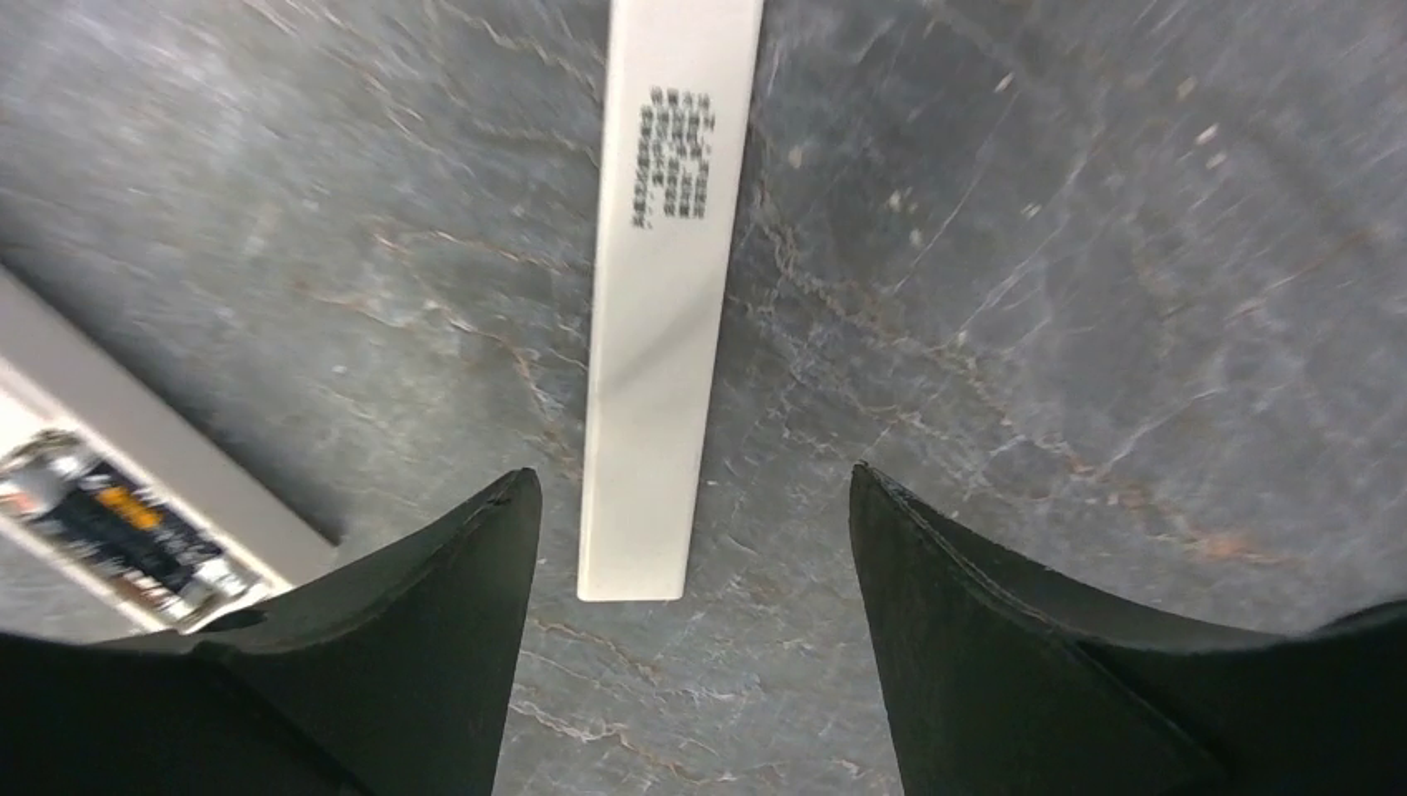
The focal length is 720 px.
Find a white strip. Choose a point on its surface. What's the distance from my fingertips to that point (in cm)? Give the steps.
Where the fingertips would meet: pixel (693, 482), depth ≈ 14.9 cm
White strip: pixel (681, 40), depth ≈ 13.9 cm
Ahead = object depth - fingertip depth = 13.9 - 14.9 = -1.0 cm
Right of the fingertips ≈ -0.2 cm
Down from the fingertips ≈ -8.7 cm
Straight-line distance = √(ahead² + right² + down²) = √((-1.0)² + (-0.2)² + (-8.7)²) = 8.8 cm
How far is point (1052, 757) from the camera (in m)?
0.065
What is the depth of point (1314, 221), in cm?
18.3
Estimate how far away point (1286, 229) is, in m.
0.183
